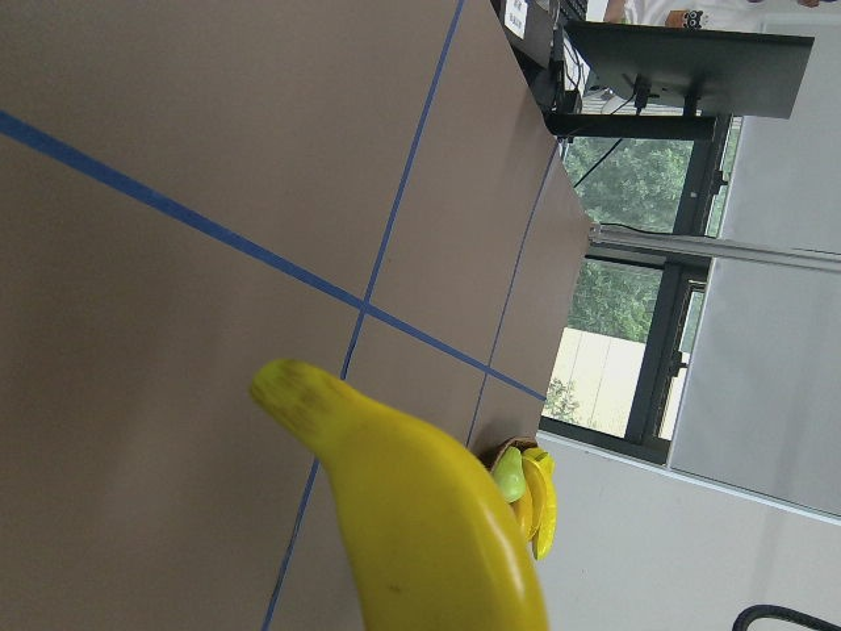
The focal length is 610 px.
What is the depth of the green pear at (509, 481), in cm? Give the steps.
True span ≈ 7.7 cm
Opposite edges: (504, 452), (513, 501)
Span in the image = √((513 - 504)² + (501 - 452)²) = 50 px
Depth = focal length · true span / span in the image = 610 · 7.7 / 50 = 93.9 cm
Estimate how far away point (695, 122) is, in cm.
104.5
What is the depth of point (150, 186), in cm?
37.7
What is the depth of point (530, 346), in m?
1.134
